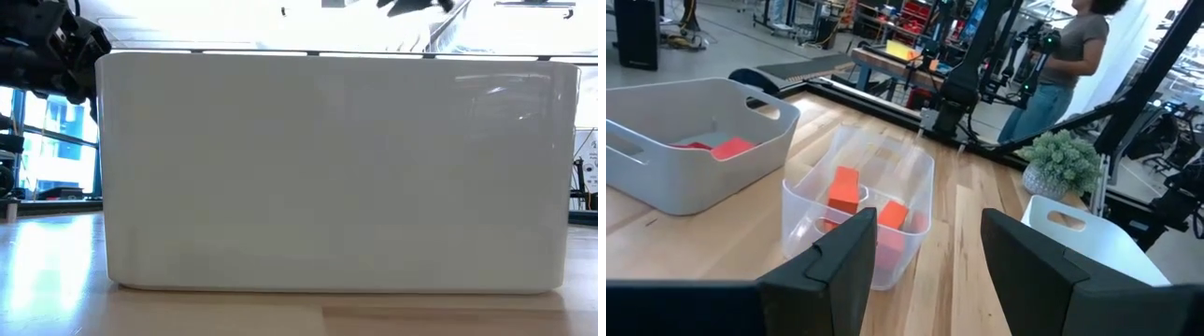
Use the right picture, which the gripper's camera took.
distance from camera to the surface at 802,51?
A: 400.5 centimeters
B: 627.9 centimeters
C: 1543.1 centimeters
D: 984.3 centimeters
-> A
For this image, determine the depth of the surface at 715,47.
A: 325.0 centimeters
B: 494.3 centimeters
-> A
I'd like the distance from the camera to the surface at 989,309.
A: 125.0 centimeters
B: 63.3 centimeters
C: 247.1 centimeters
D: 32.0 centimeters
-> D
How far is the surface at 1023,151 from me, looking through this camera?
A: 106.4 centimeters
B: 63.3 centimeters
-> B
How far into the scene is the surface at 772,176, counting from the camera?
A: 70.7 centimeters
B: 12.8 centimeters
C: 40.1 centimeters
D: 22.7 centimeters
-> C
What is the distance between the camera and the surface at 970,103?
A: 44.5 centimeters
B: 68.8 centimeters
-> B
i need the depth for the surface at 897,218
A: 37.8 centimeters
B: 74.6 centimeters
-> A
